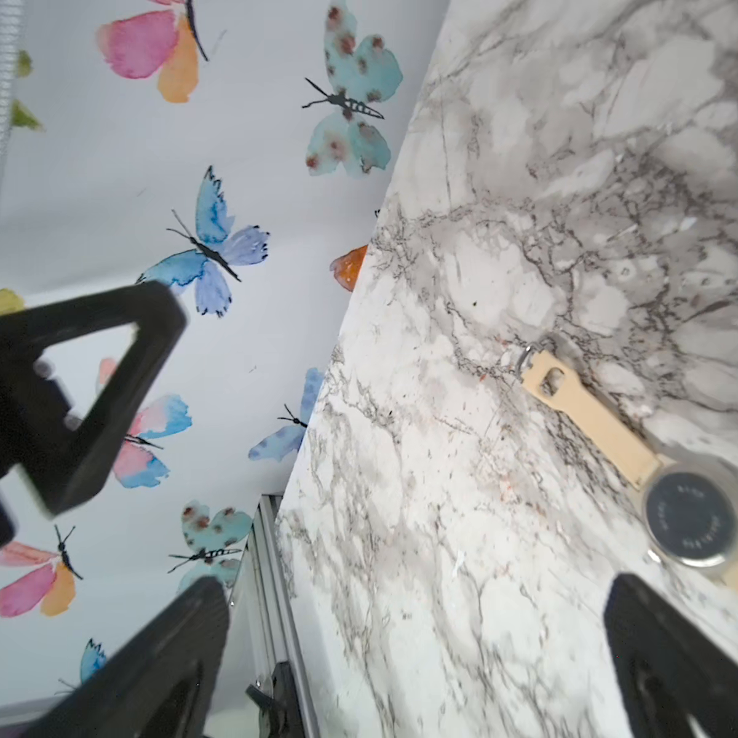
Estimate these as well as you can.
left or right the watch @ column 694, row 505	right
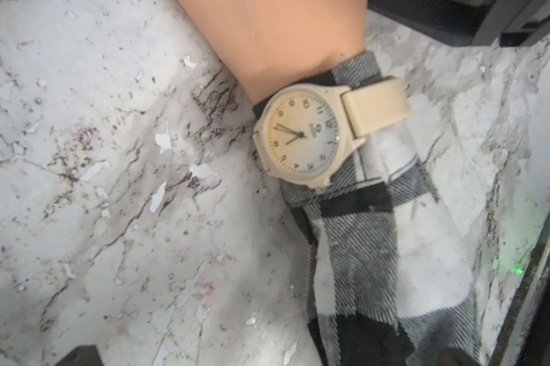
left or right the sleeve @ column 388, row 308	right
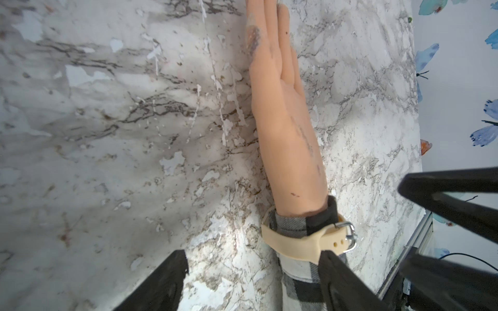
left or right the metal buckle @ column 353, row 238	right
